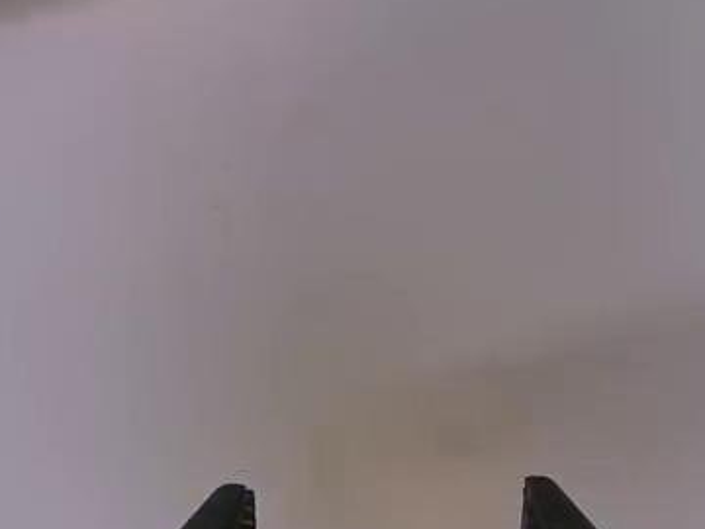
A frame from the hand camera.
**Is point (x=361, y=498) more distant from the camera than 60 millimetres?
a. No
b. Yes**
b.

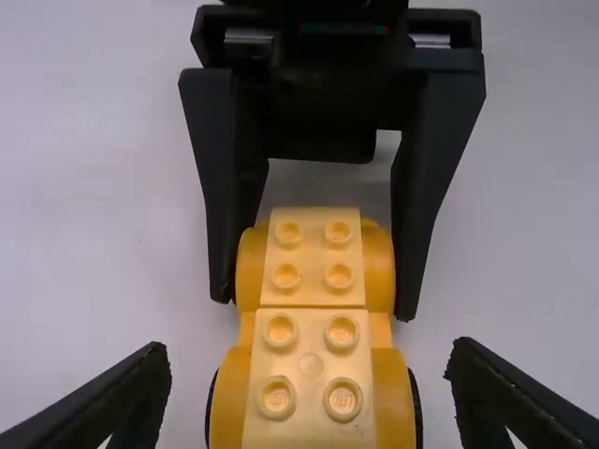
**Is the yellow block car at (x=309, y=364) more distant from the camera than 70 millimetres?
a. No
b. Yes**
b.

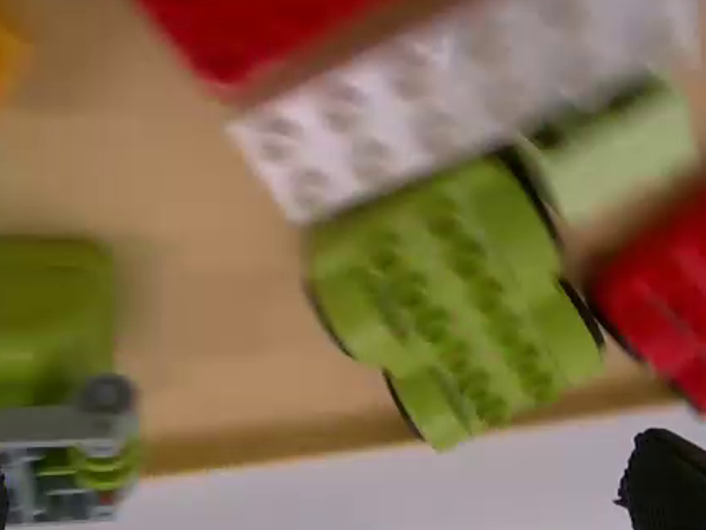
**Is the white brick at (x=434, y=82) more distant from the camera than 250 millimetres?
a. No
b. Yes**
a.

